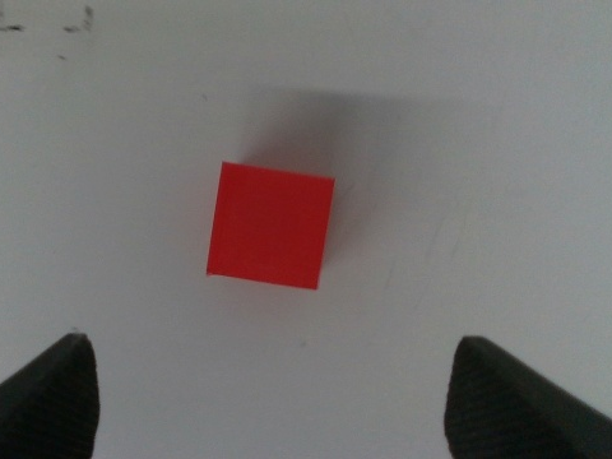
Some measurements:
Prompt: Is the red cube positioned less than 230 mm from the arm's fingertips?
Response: yes

